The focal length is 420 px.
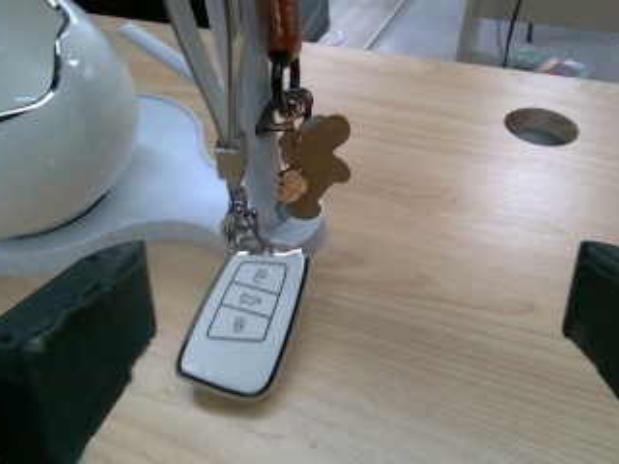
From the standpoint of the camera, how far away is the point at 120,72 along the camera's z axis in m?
0.209

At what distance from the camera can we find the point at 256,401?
6.66 inches

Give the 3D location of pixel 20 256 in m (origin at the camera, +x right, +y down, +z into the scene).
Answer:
(-0.147, 0.012, 0.217)

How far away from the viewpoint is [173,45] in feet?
1.378

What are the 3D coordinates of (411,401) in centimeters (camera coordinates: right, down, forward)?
(4.0, 6.7, 16.5)

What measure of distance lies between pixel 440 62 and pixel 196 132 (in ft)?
0.730

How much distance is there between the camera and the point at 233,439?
0.160 metres

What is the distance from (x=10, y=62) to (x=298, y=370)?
23.4cm

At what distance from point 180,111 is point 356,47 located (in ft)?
5.728

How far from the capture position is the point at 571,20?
115.5 centimetres

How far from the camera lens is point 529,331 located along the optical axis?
182mm

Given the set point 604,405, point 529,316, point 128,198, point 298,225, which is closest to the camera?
point 604,405

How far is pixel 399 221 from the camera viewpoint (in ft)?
0.765

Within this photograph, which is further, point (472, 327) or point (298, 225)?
point (298, 225)

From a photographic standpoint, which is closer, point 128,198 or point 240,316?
point 240,316

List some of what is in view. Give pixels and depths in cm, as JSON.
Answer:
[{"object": "brass bear charm", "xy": [312, 165], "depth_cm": 19.1}, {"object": "white car key", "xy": [244, 323], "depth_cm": 16.8}]

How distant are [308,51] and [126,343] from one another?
371 millimetres

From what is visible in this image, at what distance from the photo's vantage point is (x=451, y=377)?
0.559 feet
